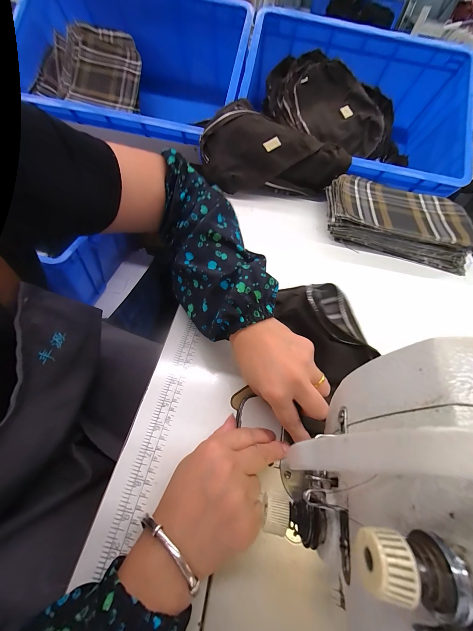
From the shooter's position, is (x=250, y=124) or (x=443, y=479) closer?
(x=443, y=479)

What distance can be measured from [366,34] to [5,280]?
83.9 cm

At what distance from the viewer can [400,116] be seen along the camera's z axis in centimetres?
68.5

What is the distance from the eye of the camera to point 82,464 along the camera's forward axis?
1.172 feet

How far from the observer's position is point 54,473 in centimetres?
34.3

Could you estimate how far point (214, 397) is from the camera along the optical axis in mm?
289

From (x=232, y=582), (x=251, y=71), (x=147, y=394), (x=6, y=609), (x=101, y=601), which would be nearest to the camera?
(x=101, y=601)

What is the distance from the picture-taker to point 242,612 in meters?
0.200

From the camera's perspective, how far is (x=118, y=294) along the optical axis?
74.8 cm

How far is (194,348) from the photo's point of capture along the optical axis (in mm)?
318

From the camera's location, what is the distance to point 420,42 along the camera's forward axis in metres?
0.538

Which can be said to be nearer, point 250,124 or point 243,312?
point 243,312

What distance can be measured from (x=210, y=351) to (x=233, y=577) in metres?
0.215

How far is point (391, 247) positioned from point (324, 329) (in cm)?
28.1

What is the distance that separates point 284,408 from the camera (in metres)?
0.231

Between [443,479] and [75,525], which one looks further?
[75,525]

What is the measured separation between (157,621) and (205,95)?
95.8 centimetres

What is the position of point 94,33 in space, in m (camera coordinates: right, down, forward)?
(-0.343, -0.679, 0.574)

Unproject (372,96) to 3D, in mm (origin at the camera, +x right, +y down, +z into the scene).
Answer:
(298, -482, 524)

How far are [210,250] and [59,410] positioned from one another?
26.9cm

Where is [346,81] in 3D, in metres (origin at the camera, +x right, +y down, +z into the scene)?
(0.248, -0.529, 0.538)

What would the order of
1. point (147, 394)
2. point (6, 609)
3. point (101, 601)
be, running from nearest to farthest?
1. point (101, 601)
2. point (147, 394)
3. point (6, 609)

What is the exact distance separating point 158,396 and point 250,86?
0.701 m
